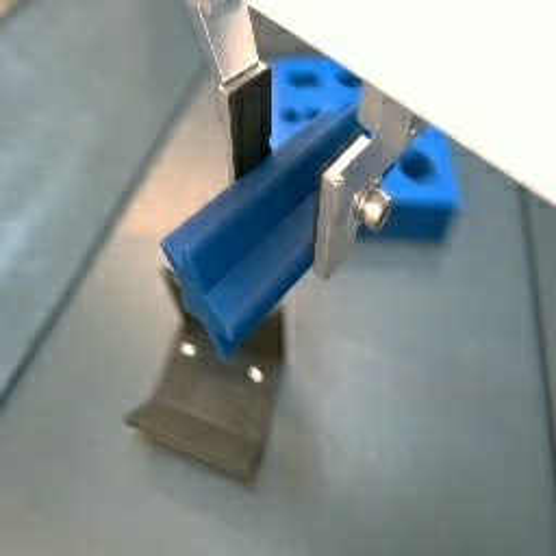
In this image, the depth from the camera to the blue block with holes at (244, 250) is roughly 0.132 m.
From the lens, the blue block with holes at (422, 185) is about 0.387 m away.
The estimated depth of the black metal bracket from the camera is 0.331 m.
